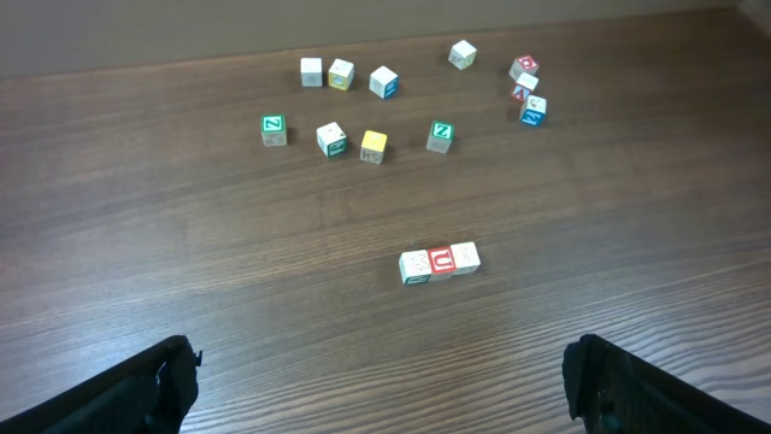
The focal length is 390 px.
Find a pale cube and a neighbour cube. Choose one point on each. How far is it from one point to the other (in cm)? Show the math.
Pale cube: at (311, 72), depth: about 57.9 cm
Neighbour cube: at (330, 136), depth: about 52.4 cm
Difference across the image: about 11.3 cm
Depth difference = 57.9 - 52.4 = 5.5 cm
Straight-line distance = sqrt(difference across the image^2 + depth difference^2) = sqrt(11.3^2 + 5.5^2) = 12.6 cm
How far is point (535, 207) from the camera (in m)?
0.538
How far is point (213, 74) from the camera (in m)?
0.595
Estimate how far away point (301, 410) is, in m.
0.397
